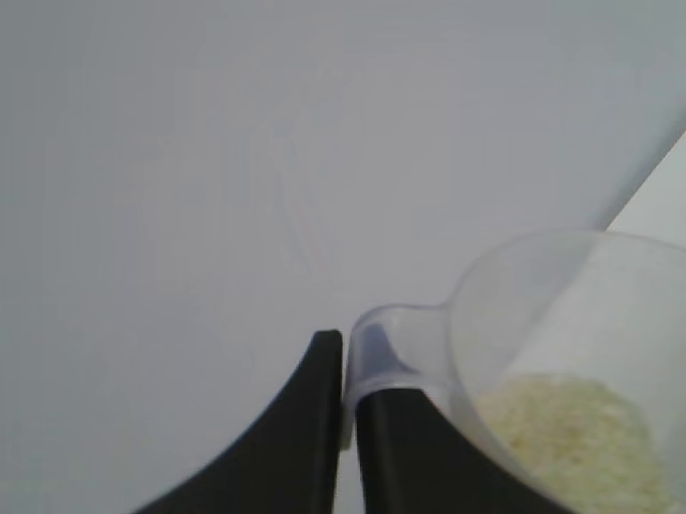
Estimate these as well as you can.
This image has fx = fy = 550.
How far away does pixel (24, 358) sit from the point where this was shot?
Pixel (24, 358) sits about 43.7 centimeters away.
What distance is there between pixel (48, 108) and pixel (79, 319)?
It comes to 16.8 centimeters.
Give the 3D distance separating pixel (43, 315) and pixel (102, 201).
I get 9.9 centimeters.
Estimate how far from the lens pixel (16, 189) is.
Estimated at 43.8 centimeters.
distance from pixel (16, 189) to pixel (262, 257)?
~19.7 centimeters
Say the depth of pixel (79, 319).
Approximately 43.5 centimeters.
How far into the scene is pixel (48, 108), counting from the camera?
Pixel (48, 108) sits about 43.9 centimeters away.
